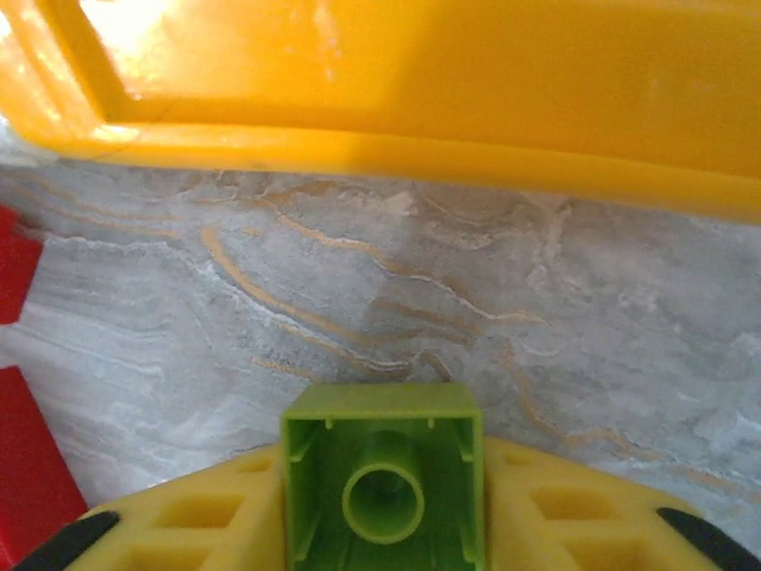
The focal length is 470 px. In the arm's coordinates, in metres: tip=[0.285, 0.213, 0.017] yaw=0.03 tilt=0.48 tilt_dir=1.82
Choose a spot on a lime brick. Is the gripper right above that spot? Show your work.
Lime brick: at (383, 487)
Where the gripper would land: (387, 461)
Error right in the picture: about 0.001 m
Error up in the picture: about -0.002 m
Picture right, in the arm's axes = (cos(yaw), sin(yaw)) = (cos(0.03), sin(0.03)) = (1.000, 0.030)
Picture up, in the arm's axes = (-sin(yaw), cos(yaw)) = (-0.030, 1.000)
Move = error right * picture right + error up * picture up = 0.001 * (1.000, 0.030) + (-0.002) * (-0.030, 1.000) = (0.001, -0.002) m
Target = tip + move = (0.285, 0.213) + (0.001, -0.002) = (0.286, 0.211) m
Distance to move = sqrt(0.001^2 + (-0.002)^2) = 0.002 m
Lined up (within 0.02 m)? 0.002 < 0.02, so yes
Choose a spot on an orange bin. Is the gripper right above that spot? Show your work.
Orange bin: at (358, 131)
Where the gripper would land: (387, 461)
Error right in the picture: about 0.002 m
Error up in the picture: about 0.055 m
Picture right, in the arm's axes = (cos(yaw), sin(yaw)) = (cos(0.03), sin(0.03)) = (1.000, 0.030)
Picture up, in the arm's axes = (-sin(yaw), cos(yaw)) = (-0.030, 1.000)
Move = error right * picture right + error up * picture up = 0.002 * (1.000, 0.030) + 0.055 * (-0.030, 1.000) = (0.000, 0.055) m
Target = tip + move = (0.285, 0.213) + (0.000, 0.055) = (0.285, 0.268) m
Distance to move = sqrt(0.000^2 + 0.055^2) = 0.055 m
Lined up (within 0.02 m)? 0.055 >= 0.02, so no
